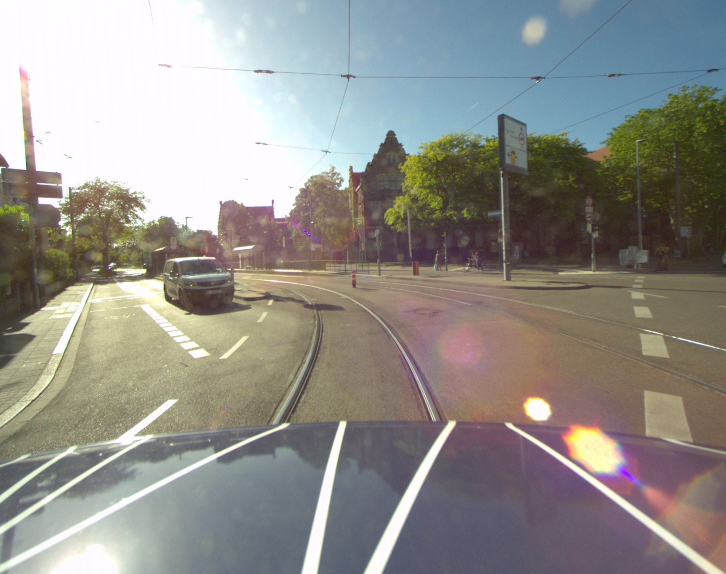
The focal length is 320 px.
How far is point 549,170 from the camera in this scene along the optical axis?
2836 cm

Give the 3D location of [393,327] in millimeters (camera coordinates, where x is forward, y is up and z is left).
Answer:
(7868, -941, -692)

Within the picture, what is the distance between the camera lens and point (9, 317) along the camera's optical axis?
917cm

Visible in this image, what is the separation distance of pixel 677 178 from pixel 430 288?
3252 centimetres

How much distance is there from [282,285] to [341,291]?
510 centimetres

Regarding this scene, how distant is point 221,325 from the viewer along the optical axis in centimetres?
842

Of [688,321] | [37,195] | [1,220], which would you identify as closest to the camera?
[688,321]

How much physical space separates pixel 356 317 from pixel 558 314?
17.3 feet

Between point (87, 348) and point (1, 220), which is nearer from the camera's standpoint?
point (87, 348)

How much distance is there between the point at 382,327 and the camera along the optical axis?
7.94 m

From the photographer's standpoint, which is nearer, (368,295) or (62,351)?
(62,351)

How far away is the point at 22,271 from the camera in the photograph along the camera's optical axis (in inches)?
443

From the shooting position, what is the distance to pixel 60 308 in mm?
12770

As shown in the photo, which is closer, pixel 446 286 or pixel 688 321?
pixel 688 321

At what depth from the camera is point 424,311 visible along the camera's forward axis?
9.77 m

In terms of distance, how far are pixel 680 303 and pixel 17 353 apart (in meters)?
16.2

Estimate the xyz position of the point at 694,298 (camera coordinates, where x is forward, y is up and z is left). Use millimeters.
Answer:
(10562, -303, -10053)

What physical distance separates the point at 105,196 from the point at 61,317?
5602 centimetres

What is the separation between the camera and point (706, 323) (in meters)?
7.29

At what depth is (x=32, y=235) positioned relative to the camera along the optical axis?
36.5ft

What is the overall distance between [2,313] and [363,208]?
45.3 metres

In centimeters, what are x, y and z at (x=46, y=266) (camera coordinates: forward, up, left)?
(1373, 90, 1436)

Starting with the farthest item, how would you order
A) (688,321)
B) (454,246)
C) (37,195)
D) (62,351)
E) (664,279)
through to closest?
(454,246)
(664,279)
(37,195)
(688,321)
(62,351)
